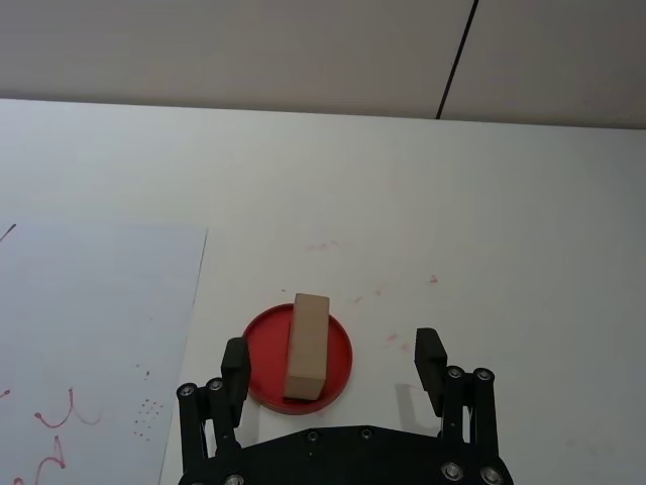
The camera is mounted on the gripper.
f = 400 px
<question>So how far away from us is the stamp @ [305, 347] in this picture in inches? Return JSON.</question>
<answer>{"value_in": 7.6}</answer>
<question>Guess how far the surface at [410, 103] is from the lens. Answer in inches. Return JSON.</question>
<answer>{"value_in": 18.1}</answer>
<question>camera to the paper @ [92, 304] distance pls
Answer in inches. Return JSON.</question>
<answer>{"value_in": 9.4}</answer>
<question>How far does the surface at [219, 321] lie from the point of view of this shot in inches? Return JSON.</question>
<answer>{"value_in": 9.6}</answer>
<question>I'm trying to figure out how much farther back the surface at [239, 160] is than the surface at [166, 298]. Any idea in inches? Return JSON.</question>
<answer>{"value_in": 3.8}</answer>
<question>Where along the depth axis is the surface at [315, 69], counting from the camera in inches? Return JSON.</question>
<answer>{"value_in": 16.5}</answer>
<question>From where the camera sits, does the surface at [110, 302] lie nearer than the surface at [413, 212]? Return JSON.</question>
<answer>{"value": true}</answer>
